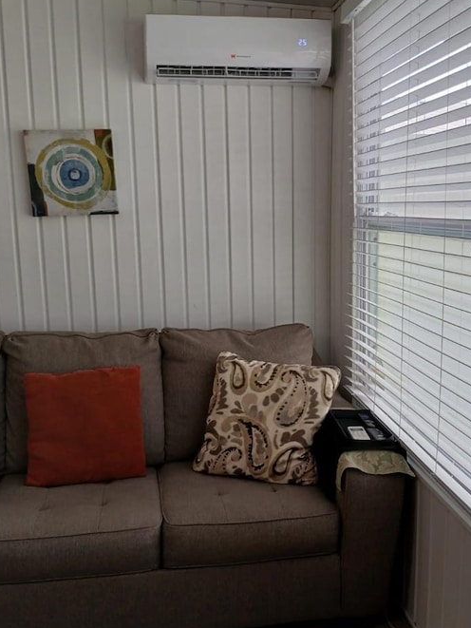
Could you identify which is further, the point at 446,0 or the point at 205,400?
the point at 205,400

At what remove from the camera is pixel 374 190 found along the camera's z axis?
8.35 feet

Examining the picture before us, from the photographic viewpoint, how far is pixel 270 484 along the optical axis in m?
2.39

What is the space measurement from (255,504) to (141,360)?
2.56ft

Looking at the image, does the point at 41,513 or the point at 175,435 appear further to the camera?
the point at 175,435

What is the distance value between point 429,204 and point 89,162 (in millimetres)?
1518

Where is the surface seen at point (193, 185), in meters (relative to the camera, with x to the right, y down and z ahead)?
(-0.19, -0.58, 2.95)

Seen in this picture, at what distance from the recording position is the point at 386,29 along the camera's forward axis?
2346 mm

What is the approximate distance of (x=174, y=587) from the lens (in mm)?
2126

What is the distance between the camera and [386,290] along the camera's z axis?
2510mm

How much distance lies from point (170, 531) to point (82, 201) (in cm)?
148

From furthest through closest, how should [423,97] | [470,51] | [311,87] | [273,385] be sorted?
[311,87]
[273,385]
[423,97]
[470,51]

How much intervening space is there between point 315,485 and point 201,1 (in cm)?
209

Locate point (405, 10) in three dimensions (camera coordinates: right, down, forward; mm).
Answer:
(575, -1023, 2168)

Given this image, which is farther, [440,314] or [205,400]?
[205,400]

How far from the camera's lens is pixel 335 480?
2229 mm

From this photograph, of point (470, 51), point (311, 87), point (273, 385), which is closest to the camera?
point (470, 51)

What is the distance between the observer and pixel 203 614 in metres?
2.15

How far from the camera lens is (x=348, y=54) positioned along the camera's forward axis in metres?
2.73

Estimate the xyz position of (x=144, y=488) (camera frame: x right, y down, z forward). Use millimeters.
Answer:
(-326, 629, 2370)

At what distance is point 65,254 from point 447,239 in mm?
1695

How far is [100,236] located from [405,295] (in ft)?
4.57

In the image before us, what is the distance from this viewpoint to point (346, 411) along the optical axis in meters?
2.51
